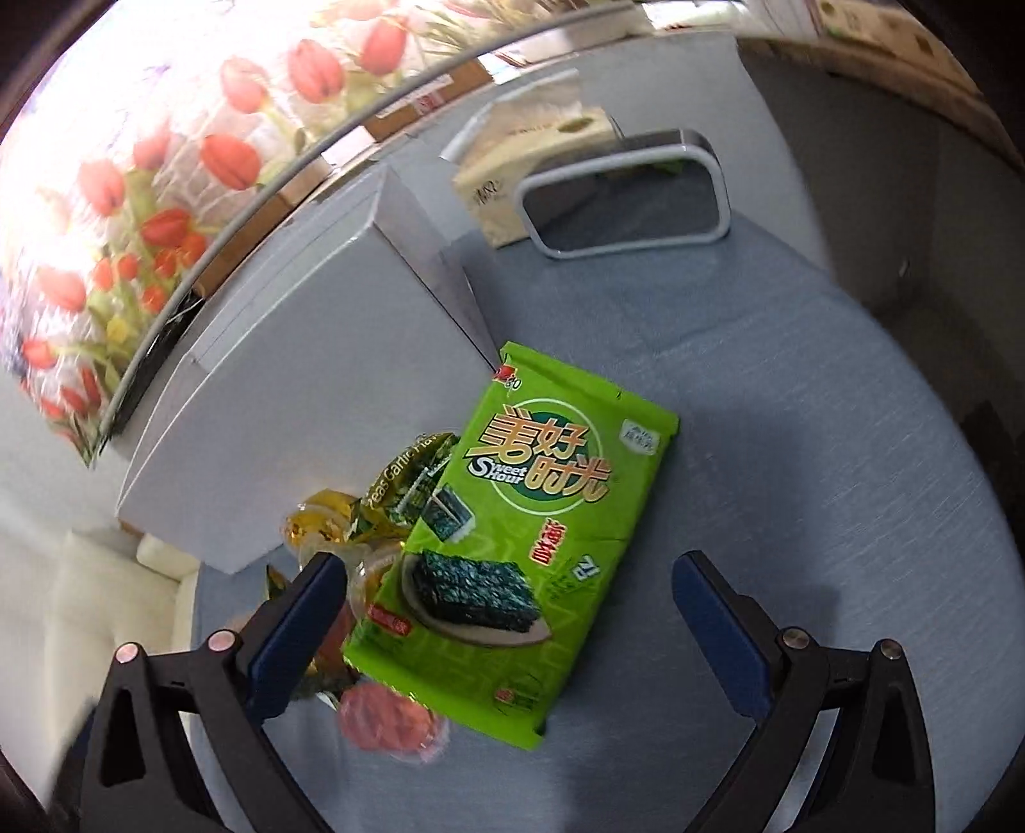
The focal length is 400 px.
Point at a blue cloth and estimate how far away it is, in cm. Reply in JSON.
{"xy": [817, 466], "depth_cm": 11.9}
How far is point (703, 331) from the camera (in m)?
0.176
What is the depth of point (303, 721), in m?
0.162
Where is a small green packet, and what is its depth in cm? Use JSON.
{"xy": [478, 626], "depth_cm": 12.0}
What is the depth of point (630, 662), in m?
0.120
